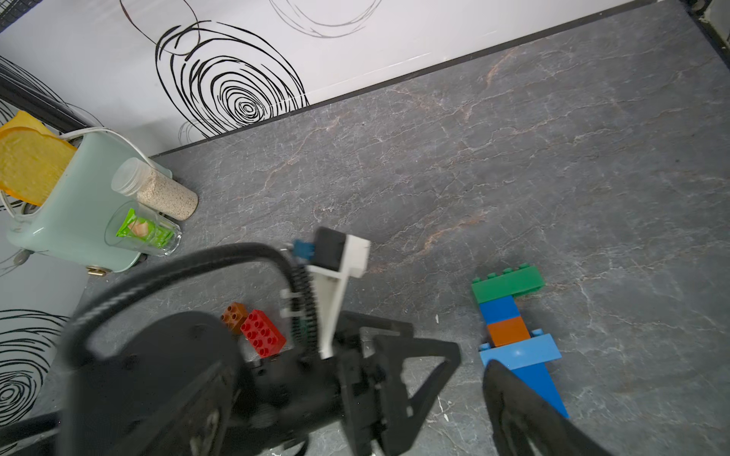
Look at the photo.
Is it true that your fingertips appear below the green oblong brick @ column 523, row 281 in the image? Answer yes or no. yes
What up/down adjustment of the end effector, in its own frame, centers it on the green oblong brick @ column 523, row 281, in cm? 7.0 cm down
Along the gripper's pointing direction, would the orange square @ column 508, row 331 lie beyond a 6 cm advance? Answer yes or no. yes
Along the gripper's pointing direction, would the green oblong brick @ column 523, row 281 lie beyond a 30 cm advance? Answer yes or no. no
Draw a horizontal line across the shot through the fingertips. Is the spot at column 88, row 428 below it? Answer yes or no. yes
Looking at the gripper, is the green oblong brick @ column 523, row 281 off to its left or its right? right
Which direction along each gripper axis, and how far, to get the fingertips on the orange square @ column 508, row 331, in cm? 14.1 cm to the right, 10.3 cm down, 11.4 cm forward
